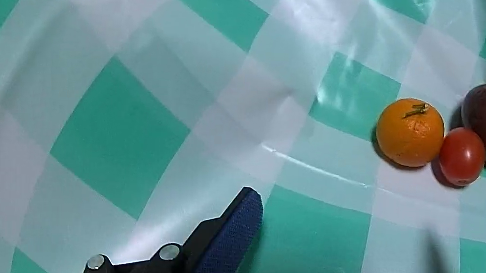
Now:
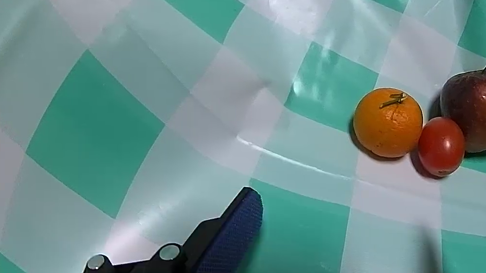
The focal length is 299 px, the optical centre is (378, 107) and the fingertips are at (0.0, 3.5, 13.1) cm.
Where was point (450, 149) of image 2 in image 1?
[471, 159]
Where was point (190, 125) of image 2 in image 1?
[215, 132]
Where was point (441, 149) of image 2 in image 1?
[462, 159]
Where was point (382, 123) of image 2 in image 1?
[404, 133]
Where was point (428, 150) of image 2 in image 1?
[449, 160]
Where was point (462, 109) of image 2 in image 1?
[482, 120]
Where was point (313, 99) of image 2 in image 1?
[336, 109]
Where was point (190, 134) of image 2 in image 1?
[214, 140]
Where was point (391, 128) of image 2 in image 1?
[412, 137]
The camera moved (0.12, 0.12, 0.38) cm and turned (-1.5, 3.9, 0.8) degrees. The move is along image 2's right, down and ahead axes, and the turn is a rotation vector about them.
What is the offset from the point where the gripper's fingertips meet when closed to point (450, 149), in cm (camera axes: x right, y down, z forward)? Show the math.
Same point in image 1: (471, 159)
Lens distortion: small
Corrected for the turn = (471, 159) rotated by (1.5, -3.9, -0.8) degrees = (449, 149)
Disparity in x = 449 - 450 = -1 px, too small to triangulate
Depth ≈ 18.3 cm
Right of the camera ≈ 4.6 cm
Down from the camera ≈ 2.6 cm
Offset = (right, down, depth) - fingertips = (4.6, 2.6, 18.3) - (0.0, 3.5, 13.1) = (4.6, -0.9, 5.2) cm
Would the fingertips close on that exact spot? no
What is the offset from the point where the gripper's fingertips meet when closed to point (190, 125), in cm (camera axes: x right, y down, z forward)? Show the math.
Same point in image 1: (215, 132)
Lens distortion: too large to triangulate
Depth ≈ 13.2 cm
Right of the camera ≈ -9.7 cm
Down from the camera ≈ 0.9 cm
Offset = (right, down, depth) - fingertips = (-9.7, 0.9, 13.2) - (0.0, 3.5, 13.1) = (-9.7, -2.6, 0.1) cm
Would the fingertips close on that exact spot? no
